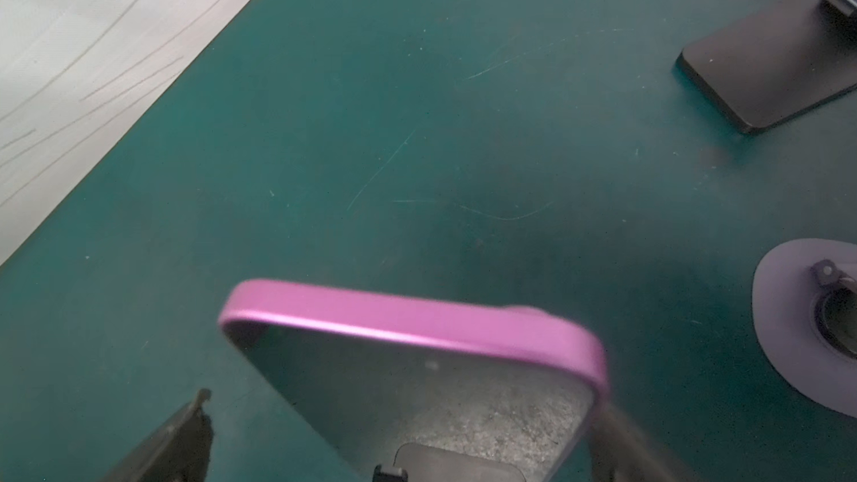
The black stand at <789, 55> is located 329 millimetres from the end effector's fingertips.
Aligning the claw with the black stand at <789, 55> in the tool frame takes 256 millimetres to the right and 54 millimetres up.
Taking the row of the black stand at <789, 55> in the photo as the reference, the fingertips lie below it.
